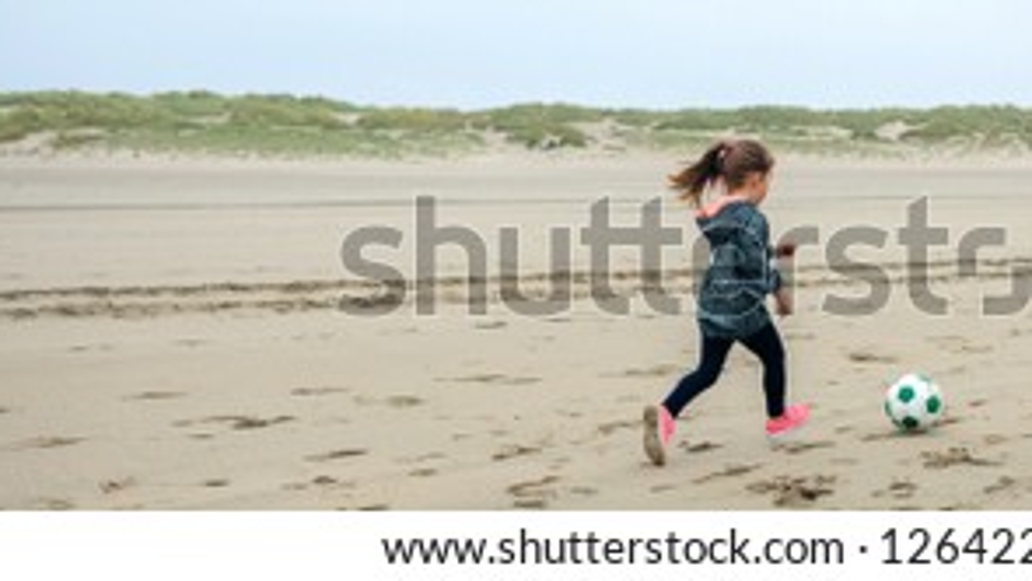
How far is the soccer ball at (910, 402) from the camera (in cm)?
625.8
